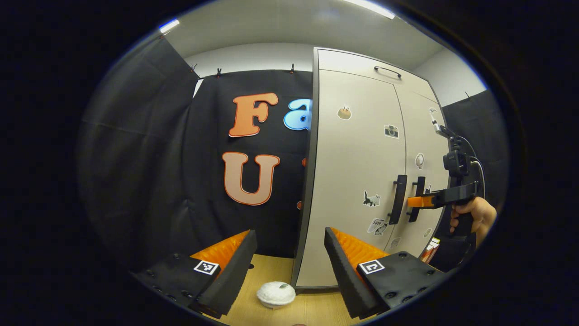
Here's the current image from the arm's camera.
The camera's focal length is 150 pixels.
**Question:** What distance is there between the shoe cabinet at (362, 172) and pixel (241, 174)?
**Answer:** 62.2 cm

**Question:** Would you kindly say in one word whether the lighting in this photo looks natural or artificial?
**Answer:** Artificial

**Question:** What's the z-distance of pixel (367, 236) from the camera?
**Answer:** 30.9 cm

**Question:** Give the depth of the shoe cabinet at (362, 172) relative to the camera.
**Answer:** 32.0 cm

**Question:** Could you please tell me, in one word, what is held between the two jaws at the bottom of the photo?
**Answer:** Nothing

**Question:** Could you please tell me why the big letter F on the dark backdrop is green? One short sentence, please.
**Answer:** The letter F is actually orange, not green.

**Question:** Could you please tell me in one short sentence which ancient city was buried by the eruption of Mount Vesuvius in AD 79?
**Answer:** The Roman city of Pompeii was buried by that eruption.

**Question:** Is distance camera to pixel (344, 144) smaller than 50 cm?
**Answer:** yes

